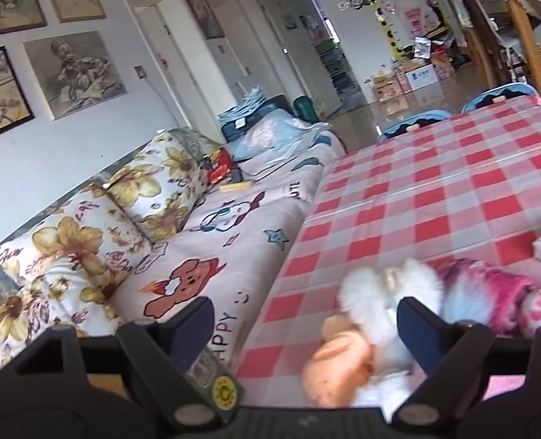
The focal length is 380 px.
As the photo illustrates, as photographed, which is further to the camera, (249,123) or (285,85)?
(285,85)

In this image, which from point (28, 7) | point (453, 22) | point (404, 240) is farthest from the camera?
point (453, 22)

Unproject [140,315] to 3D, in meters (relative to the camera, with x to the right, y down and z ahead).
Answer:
(-0.367, 0.267, 1.000)

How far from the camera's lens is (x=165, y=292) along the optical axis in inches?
42.56

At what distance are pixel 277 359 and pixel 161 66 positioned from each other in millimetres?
2307

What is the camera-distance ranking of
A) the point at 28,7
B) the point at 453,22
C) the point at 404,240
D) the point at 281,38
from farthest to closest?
the point at 281,38
the point at 453,22
the point at 28,7
the point at 404,240

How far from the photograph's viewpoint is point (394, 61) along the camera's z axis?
380.4 centimetres

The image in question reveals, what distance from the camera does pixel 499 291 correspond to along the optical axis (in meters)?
0.27

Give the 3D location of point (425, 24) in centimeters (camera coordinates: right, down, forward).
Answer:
(160.4, -207.9, 342.5)

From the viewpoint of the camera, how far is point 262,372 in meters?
0.43

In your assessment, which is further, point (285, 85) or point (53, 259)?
point (285, 85)

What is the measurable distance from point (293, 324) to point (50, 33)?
1.88m

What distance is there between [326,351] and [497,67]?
7.923 feet

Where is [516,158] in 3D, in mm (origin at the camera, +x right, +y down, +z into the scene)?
(420, -106, 552)

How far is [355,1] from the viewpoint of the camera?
361.2cm

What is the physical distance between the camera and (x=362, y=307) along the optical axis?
299 mm

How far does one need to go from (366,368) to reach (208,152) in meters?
1.92

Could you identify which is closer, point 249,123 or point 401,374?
point 401,374

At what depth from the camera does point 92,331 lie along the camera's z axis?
2.782ft

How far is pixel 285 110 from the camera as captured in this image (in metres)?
1.99

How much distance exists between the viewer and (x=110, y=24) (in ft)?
6.36

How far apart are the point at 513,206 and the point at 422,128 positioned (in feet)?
1.78

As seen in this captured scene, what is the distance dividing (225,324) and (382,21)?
12.934 ft
